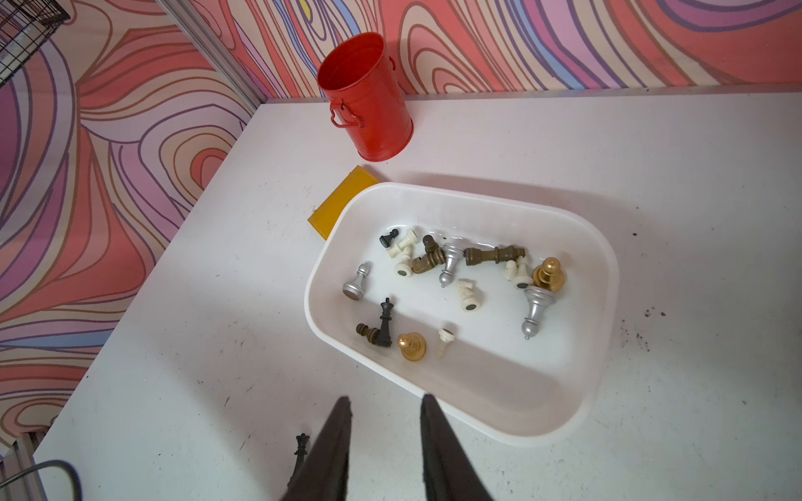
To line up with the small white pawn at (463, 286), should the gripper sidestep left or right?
Right
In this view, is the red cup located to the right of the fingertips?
Nope
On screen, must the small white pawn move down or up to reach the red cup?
Up
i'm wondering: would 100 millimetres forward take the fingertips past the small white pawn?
Nope
